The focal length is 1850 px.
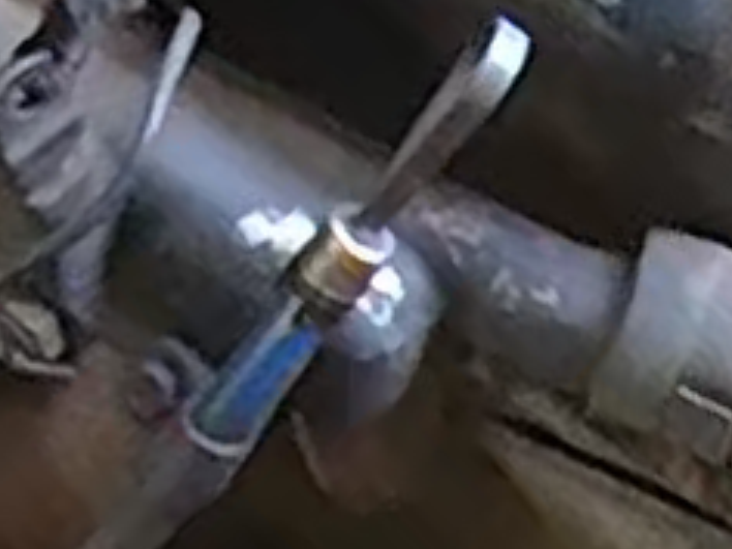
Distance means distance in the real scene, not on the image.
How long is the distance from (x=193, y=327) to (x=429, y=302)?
5.6cm

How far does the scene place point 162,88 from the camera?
14.56 inches

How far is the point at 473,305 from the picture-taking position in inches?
14.69

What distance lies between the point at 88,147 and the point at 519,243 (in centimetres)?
8.8

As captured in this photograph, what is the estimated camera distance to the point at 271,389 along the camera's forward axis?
36.6 centimetres

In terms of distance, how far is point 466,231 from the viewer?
37.3 cm

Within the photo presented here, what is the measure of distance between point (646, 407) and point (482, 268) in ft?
0.139

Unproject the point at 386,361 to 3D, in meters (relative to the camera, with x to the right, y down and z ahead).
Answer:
(0.004, 0.017, 0.377)

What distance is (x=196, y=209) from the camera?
0.385 meters

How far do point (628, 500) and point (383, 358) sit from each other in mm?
139

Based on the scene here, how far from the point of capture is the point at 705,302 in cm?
35.7

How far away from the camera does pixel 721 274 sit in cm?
36.0

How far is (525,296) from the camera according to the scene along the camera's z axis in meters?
0.369

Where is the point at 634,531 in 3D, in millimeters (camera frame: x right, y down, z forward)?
(70, 67, 488)

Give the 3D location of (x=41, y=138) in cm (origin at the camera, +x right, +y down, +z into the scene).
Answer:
(-6.1, -2.6, 35.2)

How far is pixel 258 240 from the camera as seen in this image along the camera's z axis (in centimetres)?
37.7
